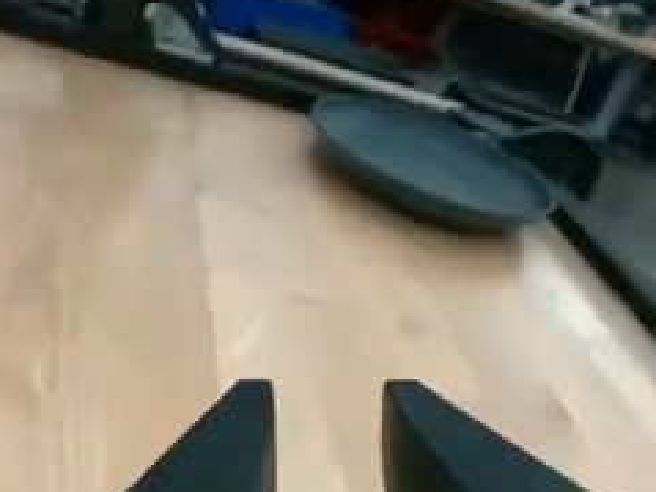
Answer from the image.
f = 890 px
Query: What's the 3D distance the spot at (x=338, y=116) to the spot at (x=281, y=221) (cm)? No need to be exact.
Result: It's about 17 centimeters.
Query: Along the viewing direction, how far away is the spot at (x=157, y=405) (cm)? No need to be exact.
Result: Close to 35 centimeters.
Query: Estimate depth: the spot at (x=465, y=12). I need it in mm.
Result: Looks like 3527 millimeters.
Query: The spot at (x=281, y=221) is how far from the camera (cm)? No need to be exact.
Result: The depth is 55 centimeters.
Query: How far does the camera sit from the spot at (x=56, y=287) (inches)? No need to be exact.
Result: 16 inches.
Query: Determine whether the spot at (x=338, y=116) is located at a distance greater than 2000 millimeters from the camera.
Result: no
